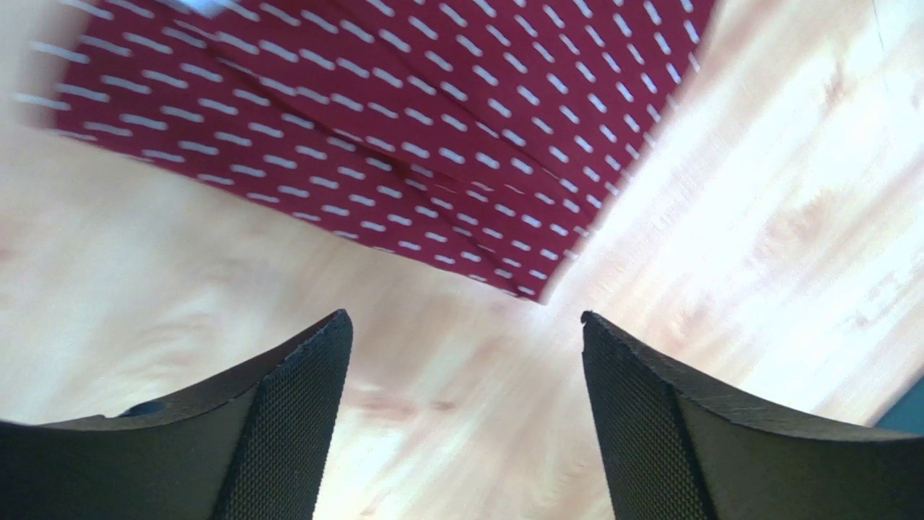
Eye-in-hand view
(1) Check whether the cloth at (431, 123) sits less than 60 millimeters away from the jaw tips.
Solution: Nope.
